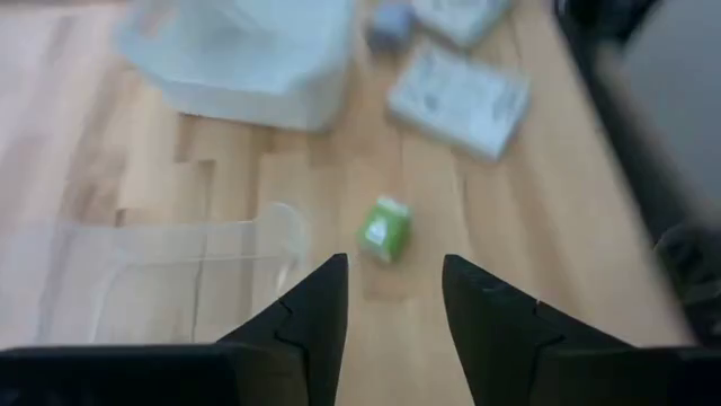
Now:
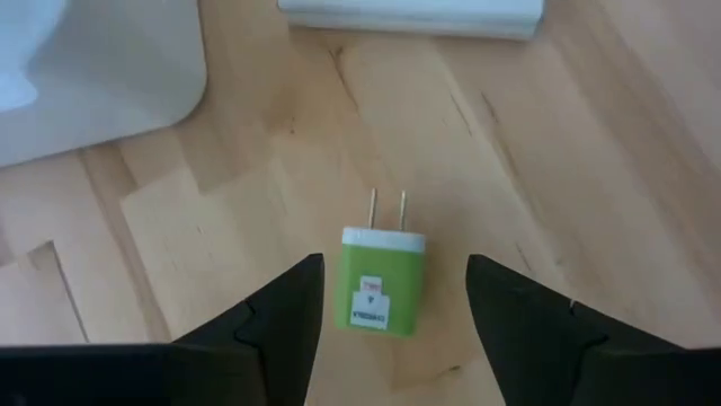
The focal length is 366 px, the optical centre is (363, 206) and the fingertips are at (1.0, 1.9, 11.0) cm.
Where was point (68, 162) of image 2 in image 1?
[243, 128]
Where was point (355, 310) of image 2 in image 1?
[369, 230]
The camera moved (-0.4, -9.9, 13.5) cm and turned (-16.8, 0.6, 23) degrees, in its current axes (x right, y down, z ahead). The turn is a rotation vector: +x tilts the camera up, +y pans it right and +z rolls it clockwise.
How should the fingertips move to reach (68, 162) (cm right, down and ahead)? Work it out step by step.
Match in image 1: (243, 128)
Lens distortion: small
Without the rotation = (243, 128) rotated by (16.8, -0.6, -23) degrees = (182, 70)
Disparity in x = 182 - 68 = 114 px
Pixels from centre = 182 - 363 = -181 px
Depth = (focal length * move right - pixels from centre * move ahead) / disparity = (366 * (-0.4) - (-181) * 13.5) / 114 = (-146.4 - (-2443.5)) / 114 = 2297.1 / 114 = 20.1 cm
Right of the camera ~ -16.5 cm
Down from the camera ~ -2.4 cm
From the fingertips = (right, down, depth) - fingertips = (-16.5, -2.4, 20.1) - (1.0, 1.9, 11.0) = (-17.5, -4.3, 9.1) cm
Between the fingers? no
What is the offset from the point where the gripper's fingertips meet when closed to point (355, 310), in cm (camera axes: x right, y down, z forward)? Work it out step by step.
Match in image 1: (369, 230)
Lens distortion: small
Without the rotation = (369, 230) rotated by (16.8, -0.6, -23) degrees = (353, 120)
Disparity in y = 120 - 310 = -190 px
Pixels from centre = 120 - 206 = -86 px
Depth = (focal length * move down - pixels from centre * move ahead) / disparity = (366 * (-9.9) - (-86) * 13.5) / (-190) = (-3623.4 - (-1161)) / (-190) = -2462.4 / (-190) = 13.0 cm
Right of the camera = (x - centre x) * depth / focal length = (355 - 363) * 13.0 / 366 = -0.3 cm
Down from the camera = (y - centre y) * depth / focal length = (310 - 206) * 13.0 / 366 = 3.7 cm
From the fingertips = (right, down, depth) - fingertips = (-0.3, 3.7, 13.0) - (1.0, 1.9, 11.0) = (-1.3, 1.8, 2.0) cm
Between the fingers? no
